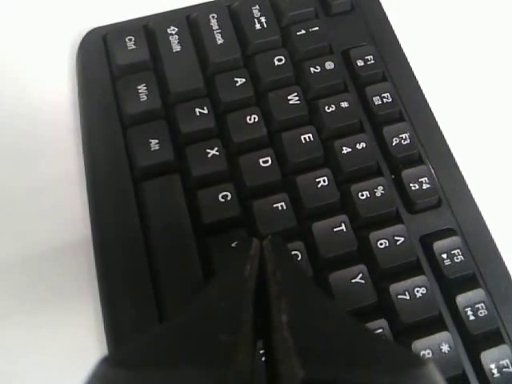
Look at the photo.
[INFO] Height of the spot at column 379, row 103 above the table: 2.0 centimetres
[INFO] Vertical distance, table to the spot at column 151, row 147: 1.7 centimetres
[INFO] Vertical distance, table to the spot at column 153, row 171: 1.6 centimetres
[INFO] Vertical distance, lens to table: 16.1 centimetres
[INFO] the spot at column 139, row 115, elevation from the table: 1.6 centimetres
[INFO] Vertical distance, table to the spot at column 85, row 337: 0.0 centimetres
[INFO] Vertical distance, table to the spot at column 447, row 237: 1.9 centimetres
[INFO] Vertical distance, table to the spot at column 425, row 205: 1.9 centimetres
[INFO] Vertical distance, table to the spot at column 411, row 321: 2.0 centimetres
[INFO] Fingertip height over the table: 3.7 centimetres
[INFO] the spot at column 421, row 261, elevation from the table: 1.8 centimetres
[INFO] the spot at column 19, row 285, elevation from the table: 0.0 centimetres
